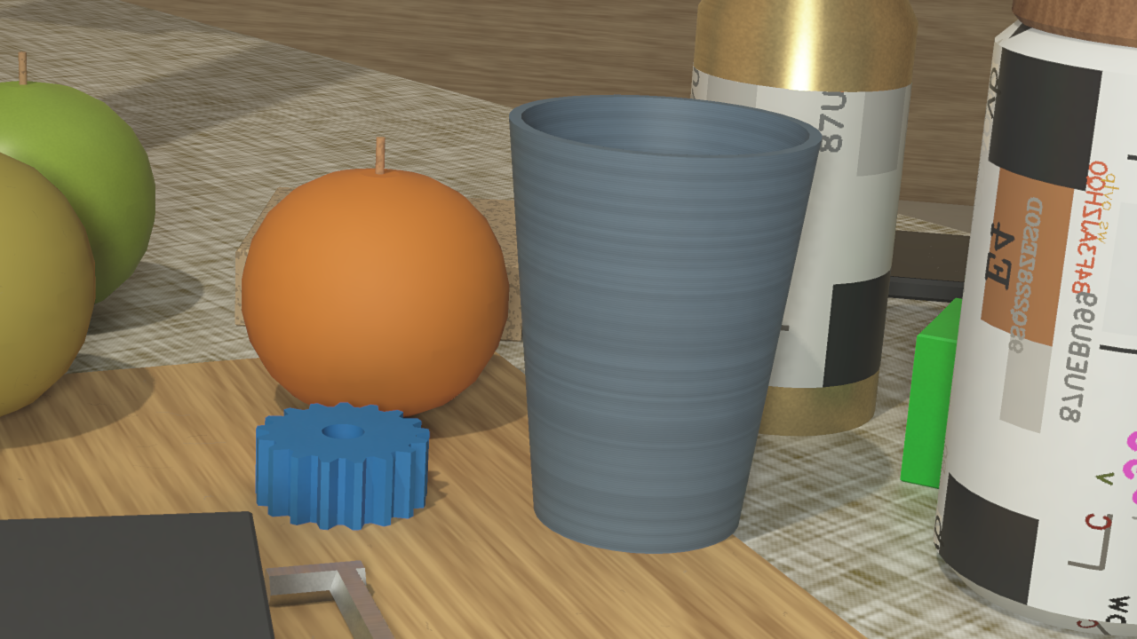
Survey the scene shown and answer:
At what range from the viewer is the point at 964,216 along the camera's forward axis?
11.810 feet

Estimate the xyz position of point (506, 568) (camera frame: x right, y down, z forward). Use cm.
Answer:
(-1.5, 5.9, 44.9)

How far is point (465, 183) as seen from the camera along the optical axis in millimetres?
844

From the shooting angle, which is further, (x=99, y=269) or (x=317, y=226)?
(x=99, y=269)

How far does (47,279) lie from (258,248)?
58 millimetres

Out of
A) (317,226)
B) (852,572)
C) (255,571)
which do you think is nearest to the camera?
(255,571)

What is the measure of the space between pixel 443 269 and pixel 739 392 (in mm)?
98

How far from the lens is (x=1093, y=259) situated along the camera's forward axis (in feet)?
1.352

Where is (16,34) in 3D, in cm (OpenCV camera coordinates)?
(-33.7, -17.4, 115.9)

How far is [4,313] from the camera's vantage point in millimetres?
484

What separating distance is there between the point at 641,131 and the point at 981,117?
10.679 feet

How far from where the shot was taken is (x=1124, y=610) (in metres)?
0.431

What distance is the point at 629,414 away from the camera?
448 millimetres

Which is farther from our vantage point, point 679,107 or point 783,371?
point 783,371

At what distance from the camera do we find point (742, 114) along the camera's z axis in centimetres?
48.5

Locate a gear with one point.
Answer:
[341, 465]

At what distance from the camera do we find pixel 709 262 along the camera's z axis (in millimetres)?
434

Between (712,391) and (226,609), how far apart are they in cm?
17.0
